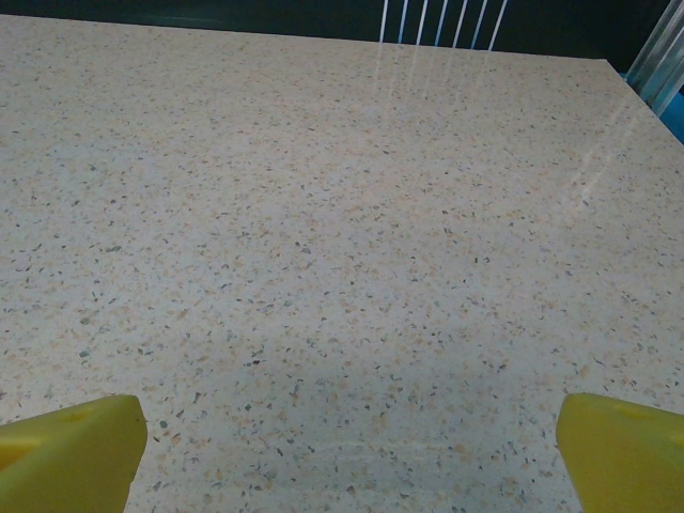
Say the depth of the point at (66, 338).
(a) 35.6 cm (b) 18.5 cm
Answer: (b) 18.5 cm
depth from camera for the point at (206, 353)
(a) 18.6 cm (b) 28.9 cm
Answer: (a) 18.6 cm
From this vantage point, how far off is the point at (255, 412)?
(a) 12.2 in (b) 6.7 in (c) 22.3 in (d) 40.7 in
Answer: (b) 6.7 in
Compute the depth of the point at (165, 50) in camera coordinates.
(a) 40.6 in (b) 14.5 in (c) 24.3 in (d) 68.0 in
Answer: (b) 14.5 in
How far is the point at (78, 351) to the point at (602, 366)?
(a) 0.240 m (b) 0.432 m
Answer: (a) 0.240 m
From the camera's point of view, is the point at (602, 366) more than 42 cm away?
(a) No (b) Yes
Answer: (a) No
